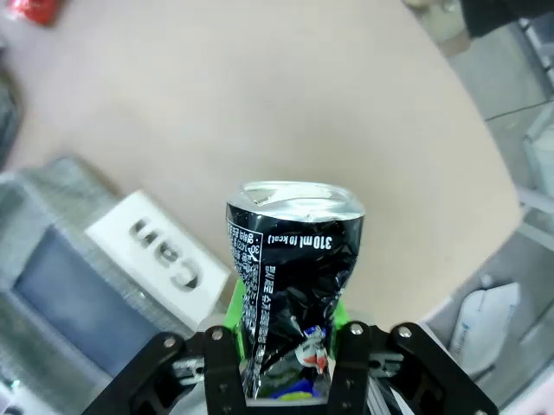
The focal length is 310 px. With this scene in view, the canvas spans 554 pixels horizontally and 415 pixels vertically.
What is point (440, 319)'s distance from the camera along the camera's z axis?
1415 millimetres

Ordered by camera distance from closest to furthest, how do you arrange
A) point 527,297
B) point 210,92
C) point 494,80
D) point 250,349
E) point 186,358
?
point 186,358 < point 250,349 < point 210,92 < point 494,80 < point 527,297

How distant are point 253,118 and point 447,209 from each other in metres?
0.209

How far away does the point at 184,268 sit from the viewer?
0.790ft

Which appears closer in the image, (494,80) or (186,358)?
(186,358)

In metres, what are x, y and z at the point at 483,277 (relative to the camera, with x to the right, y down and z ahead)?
(1.061, 0.332, 1.351)

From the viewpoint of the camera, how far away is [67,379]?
0.905 ft

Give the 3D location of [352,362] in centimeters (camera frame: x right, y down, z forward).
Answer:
(2.3, 4.5, 8.6)

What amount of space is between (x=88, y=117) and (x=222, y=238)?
16.6 cm

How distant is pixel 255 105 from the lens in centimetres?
24.6

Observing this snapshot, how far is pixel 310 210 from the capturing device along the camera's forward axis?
0.356 ft

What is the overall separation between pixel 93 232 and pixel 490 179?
14.54 inches

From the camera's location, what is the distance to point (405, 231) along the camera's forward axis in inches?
11.33

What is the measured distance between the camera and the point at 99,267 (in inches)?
7.14

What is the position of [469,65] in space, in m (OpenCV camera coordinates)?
(0.819, -0.633, 1.054)

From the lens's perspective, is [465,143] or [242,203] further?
[465,143]

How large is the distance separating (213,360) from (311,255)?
0.156 ft

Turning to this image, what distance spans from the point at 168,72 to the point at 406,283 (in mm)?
304

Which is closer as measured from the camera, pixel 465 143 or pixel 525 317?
pixel 465 143

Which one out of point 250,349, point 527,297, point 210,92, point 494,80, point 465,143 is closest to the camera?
point 250,349

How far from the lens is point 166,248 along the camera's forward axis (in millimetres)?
238

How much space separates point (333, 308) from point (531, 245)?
1848 mm

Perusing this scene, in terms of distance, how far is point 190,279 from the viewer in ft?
0.780
